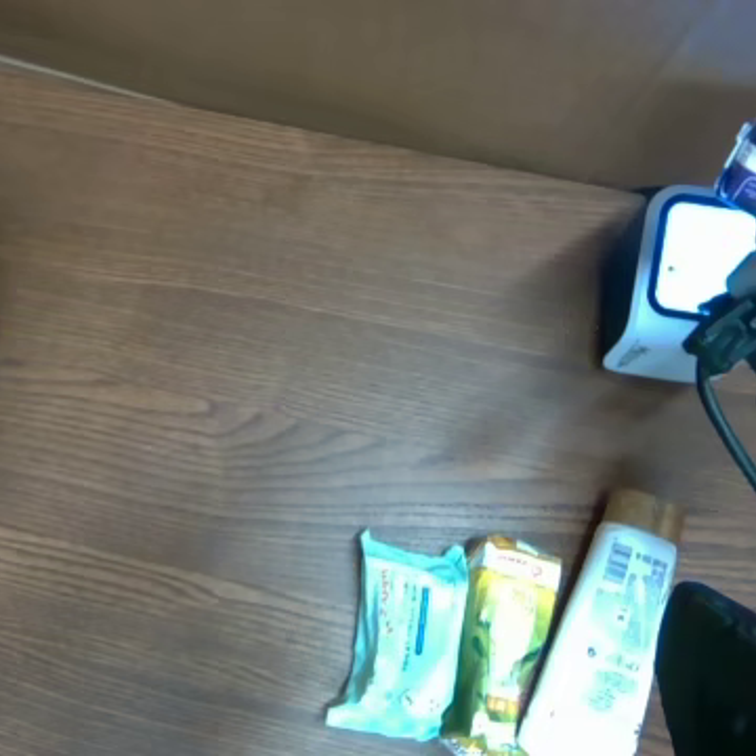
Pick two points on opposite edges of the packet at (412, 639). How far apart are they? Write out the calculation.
Physical size ≈ 6.6 cm
Endpoints: (357, 629), (458, 648)
Apparent size = sqrt((458 - 357)^2 + (648 - 629)^2) = 103 px
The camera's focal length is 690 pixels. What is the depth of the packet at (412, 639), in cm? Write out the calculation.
Distance = focal length * physical size / apparent size = 690 * 6.6 / 103 = 44.2 cm
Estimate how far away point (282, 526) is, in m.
0.488
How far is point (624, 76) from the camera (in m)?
0.475
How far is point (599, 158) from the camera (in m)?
0.551
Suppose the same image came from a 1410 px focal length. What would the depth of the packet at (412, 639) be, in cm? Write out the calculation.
Distance = focal length * physical size / apparent size = 1410 * 6.6 / 103 = 90.3 cm
